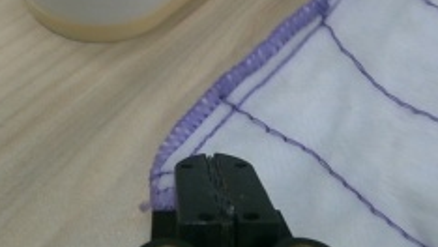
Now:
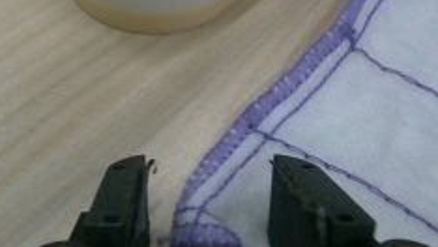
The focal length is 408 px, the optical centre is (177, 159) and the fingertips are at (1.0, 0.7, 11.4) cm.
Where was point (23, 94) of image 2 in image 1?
out of view
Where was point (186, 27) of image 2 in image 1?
[132, 35]
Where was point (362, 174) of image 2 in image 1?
[315, 148]
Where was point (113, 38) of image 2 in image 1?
[69, 47]
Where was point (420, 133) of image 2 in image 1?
[360, 118]
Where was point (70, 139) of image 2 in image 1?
[34, 131]
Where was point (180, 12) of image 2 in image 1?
[126, 22]
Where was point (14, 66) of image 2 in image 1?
out of view
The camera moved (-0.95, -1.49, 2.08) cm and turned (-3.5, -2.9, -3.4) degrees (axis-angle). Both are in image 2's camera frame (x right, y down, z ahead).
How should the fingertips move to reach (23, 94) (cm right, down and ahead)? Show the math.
In image 1: out of view, so can't triangulate
Depth by eye ≈ 12.7 cm
Right of the camera = (x − centre x) × depth ÷ focal length = (23 − 177) × 12.7 ÷ 408 = -4.8 cm
Down from the camera = (y − centre y) × depth ÷ focal length = (94 − 159) × 12.7 ÷ 408 = -2.0 cm
From the fingertips = (right, down, depth) − fingertips = (-4.8, -2.0, 12.7) − (1.0, 0.7, 11.4) = (-5.8, -2.7, 1.3) cm
Between the fingers? no
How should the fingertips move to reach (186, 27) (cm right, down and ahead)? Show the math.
In image 1: (132, 35)
Lens distortion: small
Without the rotation = (132, 35) rotated by (3.5, 2.9, 3.4) degrees = (160, 6)
Shift in x = 160 − 186 = -26 px
Pixels from centre = 160 − 177 = -17 px
Depth = (focal length × move right − pixels from centre × move ahead) ÷ shift = (408 × (-0.95) − (-17) × 2.08) ÷ (-26) = (-387.6 − (-35.36)) ÷ (-26) = -352.24 ÷ (-26) = 13.5 cm
Right of the camera = (x − centre x) × depth ÷ focal length = (186 − 177) × 13.5 ÷ 408 = 0.3 cm
Down from the camera = (y − centre y) × depth ÷ focal length = (27 − 159) × 13.5 ÷ 408 = -4.4 cm
From the fingertips = (right, down, depth) − fingertips = (0.3, -4.4, 13.5) − (1.0, 0.7, 11.4) = (-0.7, -5.1, 2.1) cm
Between the fingers? no
